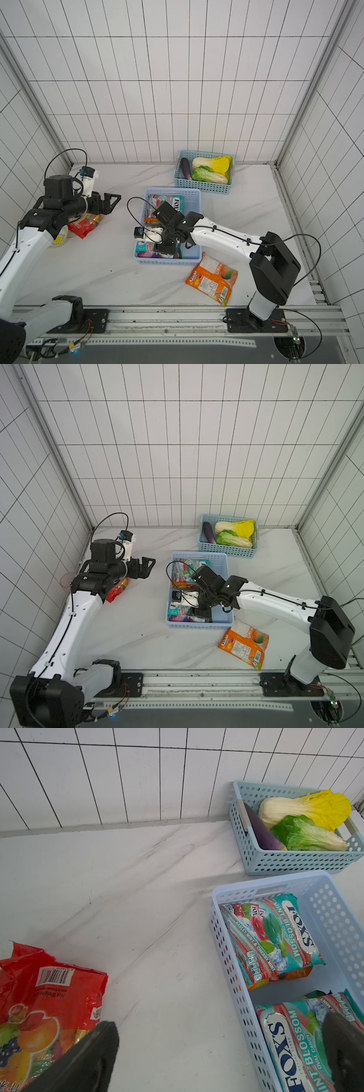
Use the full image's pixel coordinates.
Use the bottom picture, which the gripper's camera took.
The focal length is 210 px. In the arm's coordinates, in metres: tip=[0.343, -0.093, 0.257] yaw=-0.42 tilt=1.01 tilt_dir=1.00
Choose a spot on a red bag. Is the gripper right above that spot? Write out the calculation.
Red bag: pixel (26, 1006)
Where the gripper would land: (171, 1035)
Gap right in the image ~ -0.177 m
Gap up in the image ~ 0.027 m
Image right, in the arm's axes = (cos(yaw), sin(yaw)) = (cos(-0.42), sin(-0.42)) = (0.913, -0.408)
Image up, in the arm's axes = (-sin(yaw), cos(yaw)) = (0.408, 0.913)
Move = gap right * image right + gap up * image up = -0.177 * (0.913, -0.408) + 0.027 * (0.408, 0.913) = (-0.151, 0.097) m
New position = tip + move = (0.343, -0.093) + (-0.151, 0.097) = (0.192, 0.004) m
Distance to move = sqrt((-0.151)**2 + 0.097**2) = 0.179 m
Lined up (within 0.02 m)? 0.179 >= 0.02, so no
